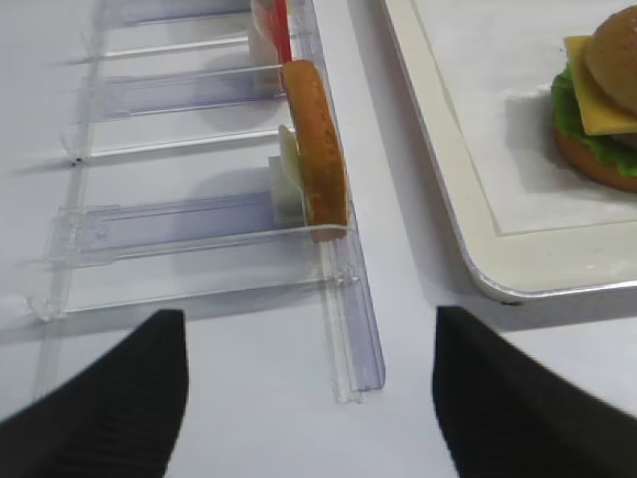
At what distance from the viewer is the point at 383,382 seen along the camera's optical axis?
0.880 feet

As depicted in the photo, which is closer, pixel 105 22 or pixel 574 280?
pixel 574 280

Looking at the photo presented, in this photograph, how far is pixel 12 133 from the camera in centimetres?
36.5

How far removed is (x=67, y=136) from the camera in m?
0.361

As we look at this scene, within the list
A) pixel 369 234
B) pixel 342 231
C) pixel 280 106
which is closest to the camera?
pixel 342 231

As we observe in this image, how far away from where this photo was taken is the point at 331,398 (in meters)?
0.267

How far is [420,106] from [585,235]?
12.4 cm

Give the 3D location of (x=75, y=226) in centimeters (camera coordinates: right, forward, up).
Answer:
(-14.7, 32.4, 0.7)

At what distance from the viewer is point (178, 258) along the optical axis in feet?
1.012

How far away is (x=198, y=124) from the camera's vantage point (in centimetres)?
36.5

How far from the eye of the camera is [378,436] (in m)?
0.257

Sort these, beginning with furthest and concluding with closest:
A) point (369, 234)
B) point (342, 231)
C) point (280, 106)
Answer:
point (280, 106) → point (369, 234) → point (342, 231)

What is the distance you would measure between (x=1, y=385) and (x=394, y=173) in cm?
24.9

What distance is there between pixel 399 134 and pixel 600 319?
161 mm

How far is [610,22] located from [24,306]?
36.1 centimetres

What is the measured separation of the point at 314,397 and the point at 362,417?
0.025m

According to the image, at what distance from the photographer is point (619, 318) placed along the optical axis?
0.286 m

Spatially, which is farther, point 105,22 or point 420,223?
point 105,22

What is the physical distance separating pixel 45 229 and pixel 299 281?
0.527 ft

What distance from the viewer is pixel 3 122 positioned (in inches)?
14.58

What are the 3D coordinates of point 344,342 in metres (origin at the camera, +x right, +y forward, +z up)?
(0.013, 0.280, -0.053)

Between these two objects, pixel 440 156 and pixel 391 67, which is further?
pixel 391 67

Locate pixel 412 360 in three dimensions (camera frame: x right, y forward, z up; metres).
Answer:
(0.048, 0.277, -0.062)
